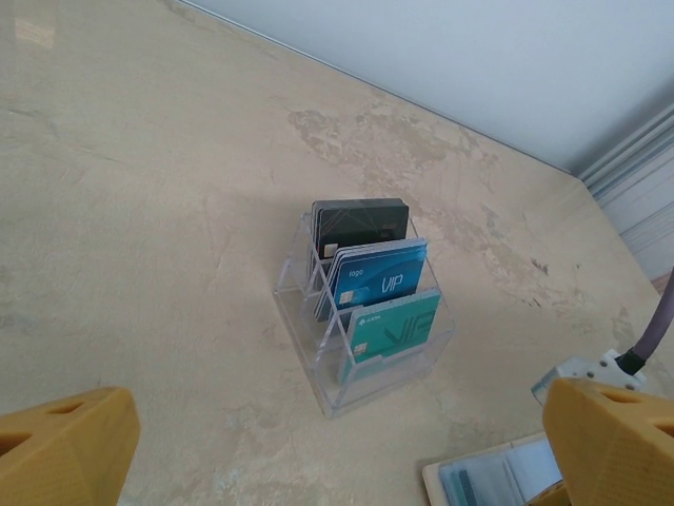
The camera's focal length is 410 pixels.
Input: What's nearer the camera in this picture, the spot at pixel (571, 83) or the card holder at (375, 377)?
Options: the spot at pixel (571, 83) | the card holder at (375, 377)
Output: the card holder at (375, 377)
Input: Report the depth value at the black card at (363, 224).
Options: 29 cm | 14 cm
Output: 29 cm
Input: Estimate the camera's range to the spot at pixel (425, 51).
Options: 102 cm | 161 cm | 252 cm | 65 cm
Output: 65 cm
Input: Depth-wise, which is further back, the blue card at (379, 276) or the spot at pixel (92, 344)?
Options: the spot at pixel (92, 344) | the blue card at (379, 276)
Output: the blue card at (379, 276)
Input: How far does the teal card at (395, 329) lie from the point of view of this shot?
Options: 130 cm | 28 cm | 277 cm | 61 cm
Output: 28 cm
